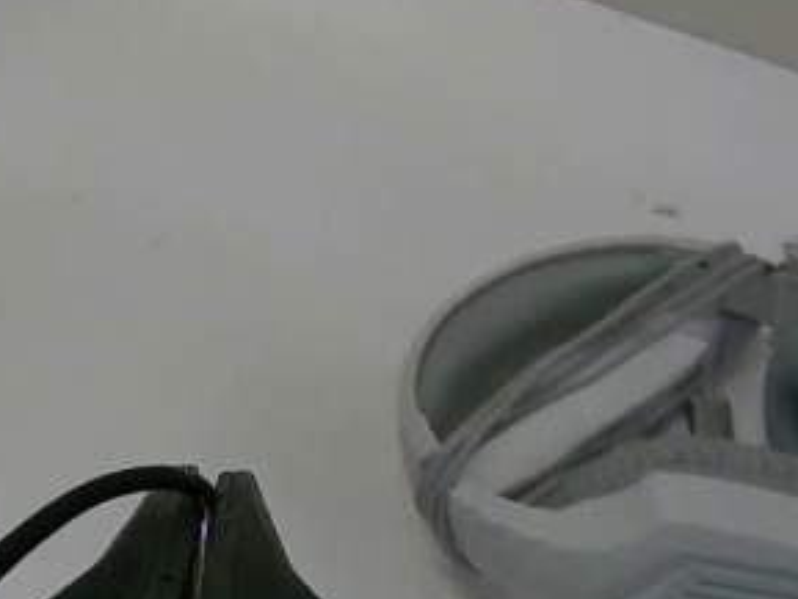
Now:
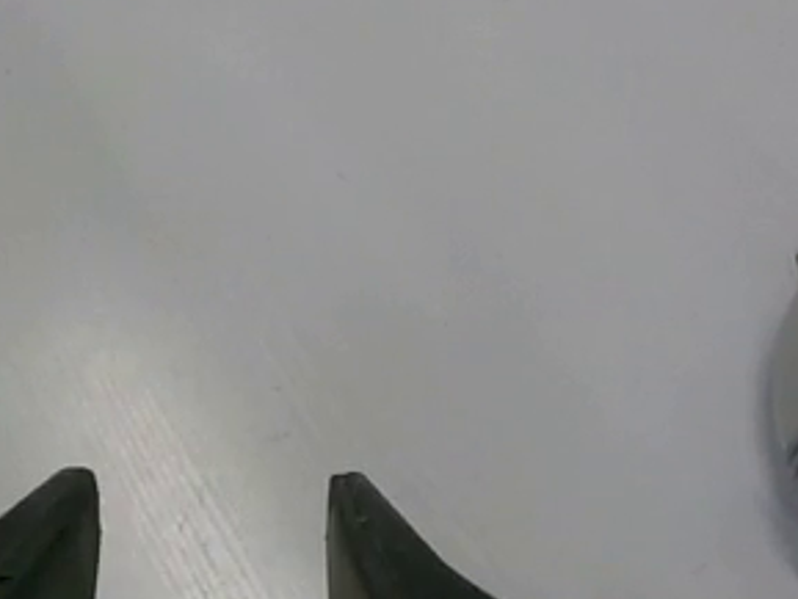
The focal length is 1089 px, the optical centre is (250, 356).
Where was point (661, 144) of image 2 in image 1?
[292, 320]
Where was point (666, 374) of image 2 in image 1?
[337, 487]
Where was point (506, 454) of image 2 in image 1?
hidden
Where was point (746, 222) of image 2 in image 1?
[370, 357]
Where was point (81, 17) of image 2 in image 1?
out of view
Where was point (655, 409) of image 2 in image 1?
[335, 517]
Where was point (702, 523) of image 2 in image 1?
[392, 591]
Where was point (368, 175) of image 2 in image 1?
[72, 411]
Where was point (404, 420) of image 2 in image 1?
hidden
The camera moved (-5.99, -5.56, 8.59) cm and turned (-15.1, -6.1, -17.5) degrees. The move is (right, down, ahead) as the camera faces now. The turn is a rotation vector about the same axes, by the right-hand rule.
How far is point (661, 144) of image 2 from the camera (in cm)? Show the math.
Match in image 1: (292, 320)
Lens distortion: small
Corrected for the turn = (292, 320) rotated by (15.1, 6.1, 17.5) degrees = (467, 59)
Shift in x = 467 - 661 = -194 px
Pixels from centre = 467 - 250 = 217 px
Depth = (focal length · move right - pixels from centre · move ahead) / shift = (1089 · (-5.99) - 217 · 8.59) / (-194) = (-6523.11 - 1864.03) / (-194) = -8387.14 / (-194) = 43.2 cm
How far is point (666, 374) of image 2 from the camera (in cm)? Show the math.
Match in image 1: (337, 487)
Lens distortion: small
Corrected for the turn = (337, 487) rotated by (15.1, 6.1, 17.5) degrees = (454, 241)
Shift in x = 454 - 666 = -212 px
Pixels from centre = 454 - 250 = 204 px
Depth = (focal length · move right - pixels from centre · move ahead) / shift = (1089 · (-5.99) - 204 · 8.59) / (-212) = (-6523.11 - 1752.36) / (-212) = -8275.47 / (-212) = 39.0 cm
